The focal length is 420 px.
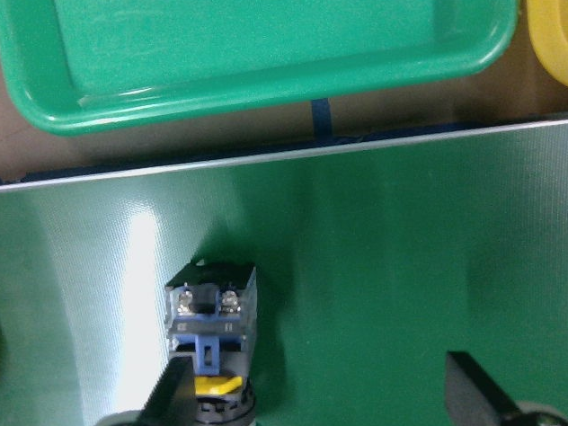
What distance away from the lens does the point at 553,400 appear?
18.1 centimetres

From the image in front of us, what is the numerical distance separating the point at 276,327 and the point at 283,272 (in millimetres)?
25

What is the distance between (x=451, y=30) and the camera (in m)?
0.213

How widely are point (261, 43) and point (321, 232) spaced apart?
0.112 meters

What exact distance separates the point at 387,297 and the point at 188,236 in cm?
8.7

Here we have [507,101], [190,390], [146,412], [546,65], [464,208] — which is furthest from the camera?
[507,101]

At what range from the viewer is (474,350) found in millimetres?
178

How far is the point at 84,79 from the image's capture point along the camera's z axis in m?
0.229

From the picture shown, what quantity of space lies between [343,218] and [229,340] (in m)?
0.065

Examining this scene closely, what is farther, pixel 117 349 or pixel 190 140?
pixel 190 140

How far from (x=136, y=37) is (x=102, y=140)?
6.0 centimetres

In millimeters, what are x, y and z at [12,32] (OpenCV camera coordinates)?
(-135, -90, 207)

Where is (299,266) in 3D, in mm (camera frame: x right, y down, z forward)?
(7, 22, 175)

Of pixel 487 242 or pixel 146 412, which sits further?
pixel 487 242

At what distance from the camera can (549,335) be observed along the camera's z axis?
0.176 m

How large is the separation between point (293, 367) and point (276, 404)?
0.020 meters

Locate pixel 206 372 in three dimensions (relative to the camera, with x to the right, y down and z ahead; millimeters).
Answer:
(-29, 59, 154)

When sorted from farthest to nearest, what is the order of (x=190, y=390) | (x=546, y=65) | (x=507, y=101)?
(x=507, y=101) → (x=546, y=65) → (x=190, y=390)

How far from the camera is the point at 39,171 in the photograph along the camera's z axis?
0.797 feet

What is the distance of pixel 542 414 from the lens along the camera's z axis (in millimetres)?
102

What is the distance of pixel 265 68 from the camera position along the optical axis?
0.733 feet

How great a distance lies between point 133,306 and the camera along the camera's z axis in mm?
182

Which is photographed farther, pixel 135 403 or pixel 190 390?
pixel 135 403
